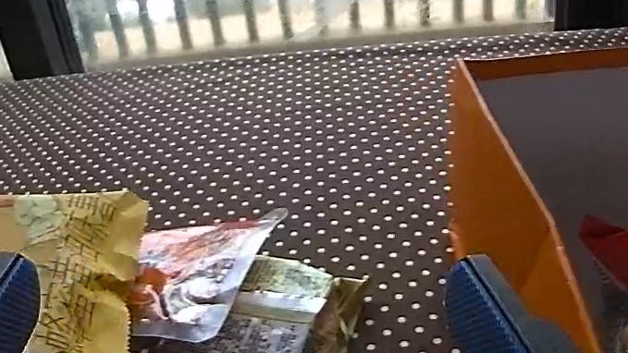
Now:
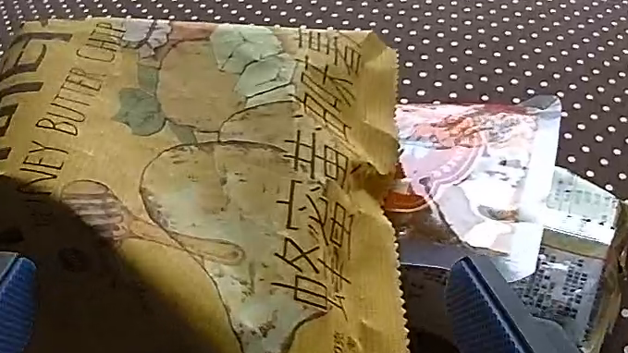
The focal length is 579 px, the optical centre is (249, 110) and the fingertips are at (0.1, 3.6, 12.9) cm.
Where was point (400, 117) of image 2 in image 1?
[156, 241]
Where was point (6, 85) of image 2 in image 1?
out of view
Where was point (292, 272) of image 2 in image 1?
[46, 329]
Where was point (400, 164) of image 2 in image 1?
[141, 274]
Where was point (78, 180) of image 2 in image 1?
out of view
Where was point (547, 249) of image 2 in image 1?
[268, 321]
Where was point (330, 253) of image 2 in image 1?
[73, 322]
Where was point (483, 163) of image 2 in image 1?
[199, 267]
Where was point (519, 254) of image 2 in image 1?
[207, 326]
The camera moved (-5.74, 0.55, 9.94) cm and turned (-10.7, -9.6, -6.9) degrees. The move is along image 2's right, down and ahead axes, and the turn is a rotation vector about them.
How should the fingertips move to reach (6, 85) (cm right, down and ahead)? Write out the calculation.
Same point in image 1: out of view, so can't triangulate
Estimated depth ≈ 14.4 cm
Right of the camera ≈ -6.5 cm
Down from the camera ≈ -0.7 cm
From the fingertips = (right, down, depth) − fingertips = (-6.5, -0.7, 14.4) − (0.1, 3.6, 12.9) = (-6.6, -4.3, 1.5) cm
Would the fingertips close on that exact spot? no
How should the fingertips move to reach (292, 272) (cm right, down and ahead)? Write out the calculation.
Same point in image 1: (46, 329)
Lens distortion: too large to triangulate
Estimated depth ≈ 11.7 cm
Right of the camera = (x − centre x) × depth / focal length = (292 − 249) × 11.7 / 579 = 0.9 cm
Down from the camera = (y − centre y) × depth / focal length = (272 − 110) × 11.7 / 579 = 3.3 cm
From the fingertips = (right, down, depth) − fingertips = (0.9, 3.3, 11.7) − (0.1, 3.6, 12.9) = (0.8, -0.3, -1.2) cm
Would the fingertips close on that exact spot? yes
